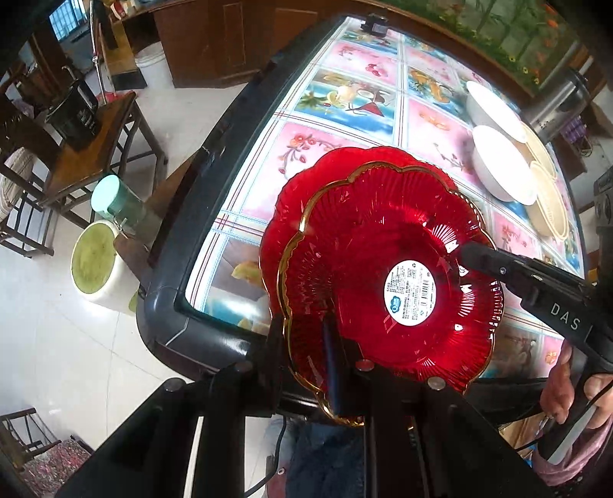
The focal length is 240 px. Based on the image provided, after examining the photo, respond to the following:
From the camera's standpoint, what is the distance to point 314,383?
0.332 feet

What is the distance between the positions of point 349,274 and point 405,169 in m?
0.08

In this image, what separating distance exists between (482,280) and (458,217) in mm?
48

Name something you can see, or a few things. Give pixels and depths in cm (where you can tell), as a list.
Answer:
- dark kettle (77, 115)
- table (199, 184): 19.4 cm
- green-lidded jar (115, 199): 25.2 cm

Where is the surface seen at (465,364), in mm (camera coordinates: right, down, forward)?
(109, 71, 120)

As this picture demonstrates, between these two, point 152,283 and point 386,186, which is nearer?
point 386,186

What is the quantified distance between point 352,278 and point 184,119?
1434 mm

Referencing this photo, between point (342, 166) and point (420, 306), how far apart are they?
102mm

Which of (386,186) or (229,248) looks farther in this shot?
(229,248)

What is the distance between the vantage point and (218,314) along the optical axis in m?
0.17

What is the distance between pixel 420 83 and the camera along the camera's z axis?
11.19 inches

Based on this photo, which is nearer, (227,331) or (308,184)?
(308,184)

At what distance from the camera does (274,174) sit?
204 millimetres

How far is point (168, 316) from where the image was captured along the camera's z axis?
16.1 centimetres

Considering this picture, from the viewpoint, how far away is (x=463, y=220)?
13.9 cm

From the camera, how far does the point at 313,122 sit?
0.23m

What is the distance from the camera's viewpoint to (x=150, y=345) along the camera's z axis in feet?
0.50

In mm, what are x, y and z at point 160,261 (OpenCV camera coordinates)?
(-121, 1, 173)
